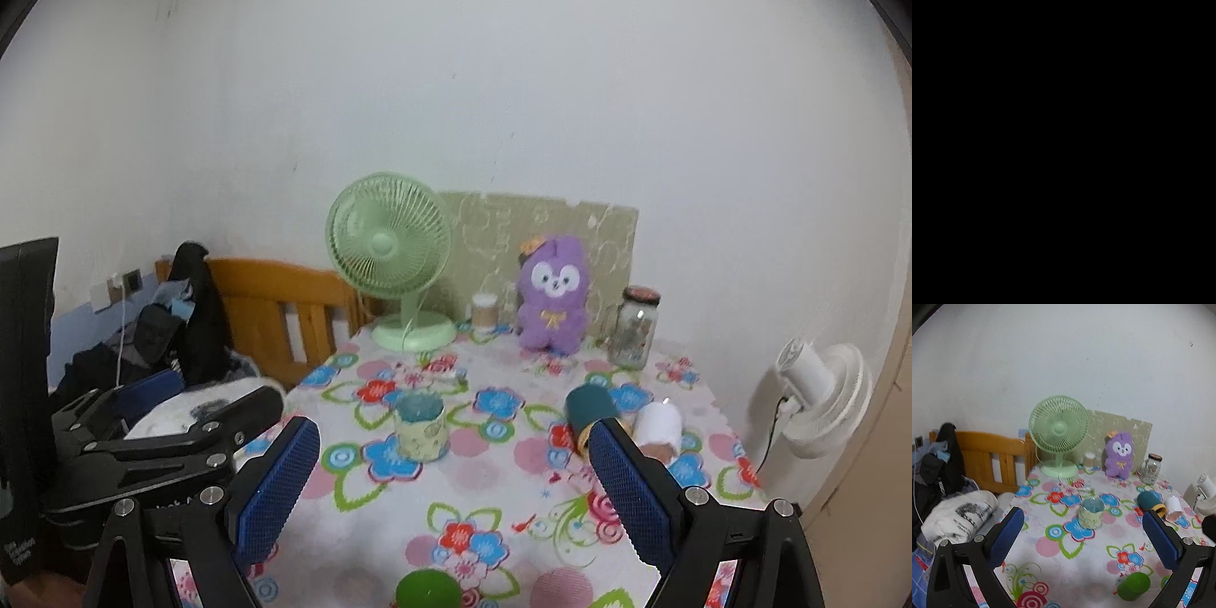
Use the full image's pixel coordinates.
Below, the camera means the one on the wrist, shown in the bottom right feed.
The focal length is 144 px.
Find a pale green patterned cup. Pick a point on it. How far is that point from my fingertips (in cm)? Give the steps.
Where the fingertips would meet: at (1081, 504), depth ≈ 13.1 cm
Pale green patterned cup: at (1091, 513), depth ≈ 32.9 cm
Ahead = object depth - fingertip depth = 32.9 - 13.1 = 19.8 cm
Right of the fingertips ≈ 2.3 cm
Down from the fingertips ≈ 7.5 cm
Distance = √(ahead² + right² + down²) = √(19.8² + 2.3² + 7.5²) = 21.3 cm
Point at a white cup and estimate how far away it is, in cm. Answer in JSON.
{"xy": [1173, 507], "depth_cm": 38.4}
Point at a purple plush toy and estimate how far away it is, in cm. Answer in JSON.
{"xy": [1119, 454], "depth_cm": 63.3}
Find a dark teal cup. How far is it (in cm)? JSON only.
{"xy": [1149, 502], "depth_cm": 42.3}
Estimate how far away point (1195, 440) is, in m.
0.687
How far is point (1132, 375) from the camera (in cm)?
56.9
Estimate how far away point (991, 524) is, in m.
0.455
